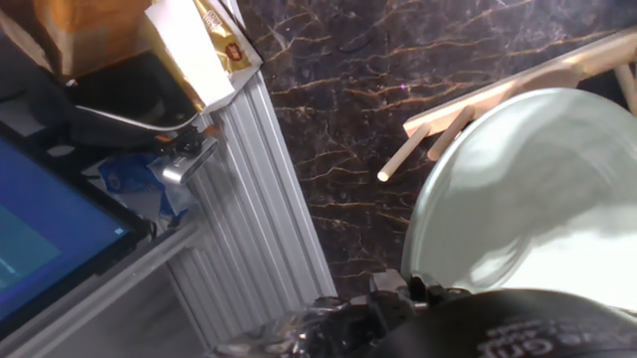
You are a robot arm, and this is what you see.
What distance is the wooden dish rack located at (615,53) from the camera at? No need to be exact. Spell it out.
twelve inches
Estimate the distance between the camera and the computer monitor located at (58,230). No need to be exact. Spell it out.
eighteen inches
